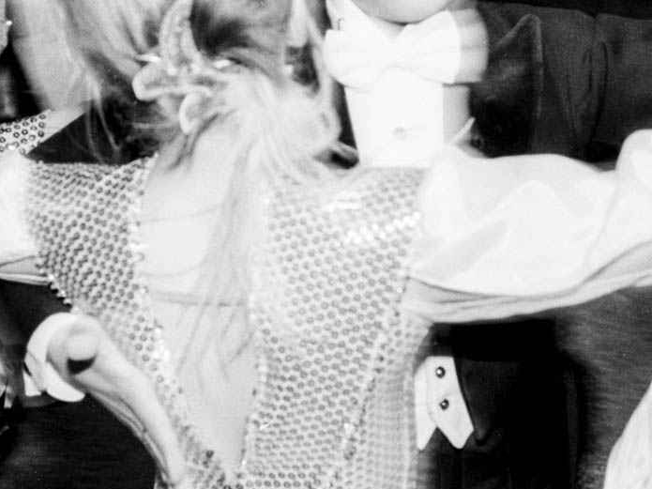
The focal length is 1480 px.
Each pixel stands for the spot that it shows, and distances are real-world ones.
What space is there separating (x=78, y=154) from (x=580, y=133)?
1.92ft

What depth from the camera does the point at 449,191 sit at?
49.0 inches

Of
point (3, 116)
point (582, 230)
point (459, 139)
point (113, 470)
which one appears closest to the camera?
point (582, 230)

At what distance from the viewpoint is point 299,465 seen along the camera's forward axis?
4.34 feet

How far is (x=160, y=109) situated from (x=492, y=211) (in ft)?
0.99

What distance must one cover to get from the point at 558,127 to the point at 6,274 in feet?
2.22

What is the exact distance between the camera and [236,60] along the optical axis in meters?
1.28

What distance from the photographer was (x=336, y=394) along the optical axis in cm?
130

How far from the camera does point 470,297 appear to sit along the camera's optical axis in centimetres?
126

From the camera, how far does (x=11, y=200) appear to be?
138 cm

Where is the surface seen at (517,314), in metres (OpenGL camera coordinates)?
(0.16, -0.06, -1.29)

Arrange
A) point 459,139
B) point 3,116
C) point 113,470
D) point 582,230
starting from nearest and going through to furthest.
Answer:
point 582,230, point 459,139, point 113,470, point 3,116

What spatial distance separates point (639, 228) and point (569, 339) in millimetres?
897

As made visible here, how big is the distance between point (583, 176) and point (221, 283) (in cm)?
32

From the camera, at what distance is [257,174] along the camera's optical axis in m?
1.27

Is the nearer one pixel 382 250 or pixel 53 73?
pixel 382 250

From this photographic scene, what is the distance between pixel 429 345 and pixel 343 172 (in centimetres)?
42

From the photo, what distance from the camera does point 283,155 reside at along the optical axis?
1.28 metres

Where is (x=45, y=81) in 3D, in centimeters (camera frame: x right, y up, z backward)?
(-69, 40, -359)

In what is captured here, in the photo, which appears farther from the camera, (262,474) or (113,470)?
(113,470)

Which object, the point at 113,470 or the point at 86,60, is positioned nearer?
the point at 86,60

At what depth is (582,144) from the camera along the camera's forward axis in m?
1.75

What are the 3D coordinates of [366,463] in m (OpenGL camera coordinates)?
(0.04, -0.20, -1.35)
